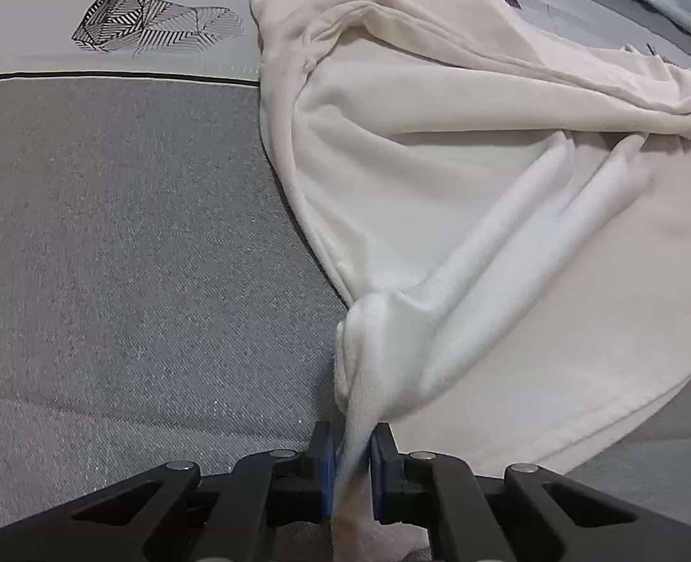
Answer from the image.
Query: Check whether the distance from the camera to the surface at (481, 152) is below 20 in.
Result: yes
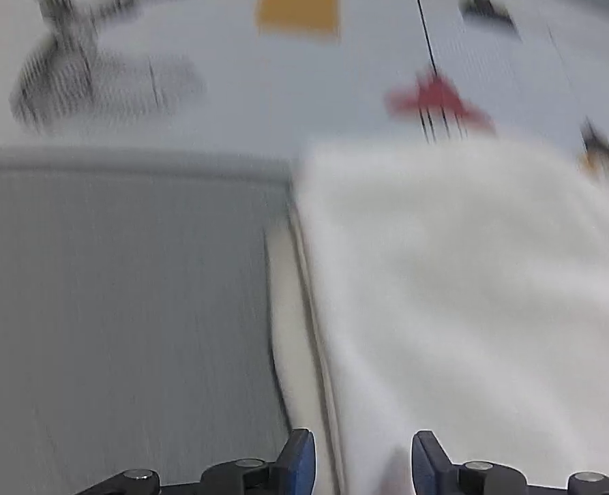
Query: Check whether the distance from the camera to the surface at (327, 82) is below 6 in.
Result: no
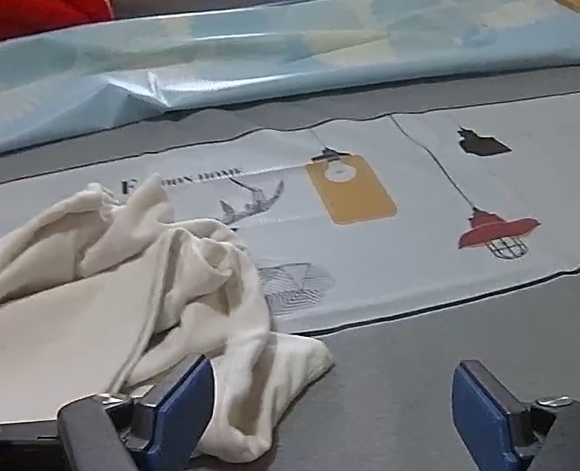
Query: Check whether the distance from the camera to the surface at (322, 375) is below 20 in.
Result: yes
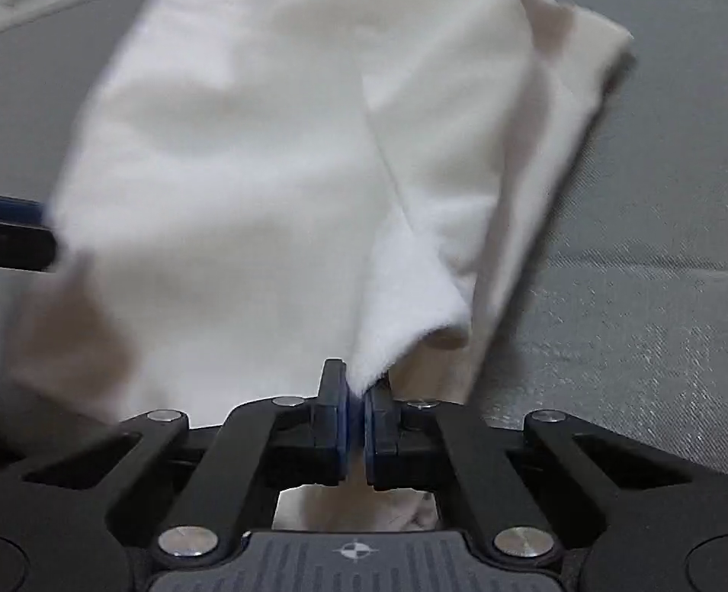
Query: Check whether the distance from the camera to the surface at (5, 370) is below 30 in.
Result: yes
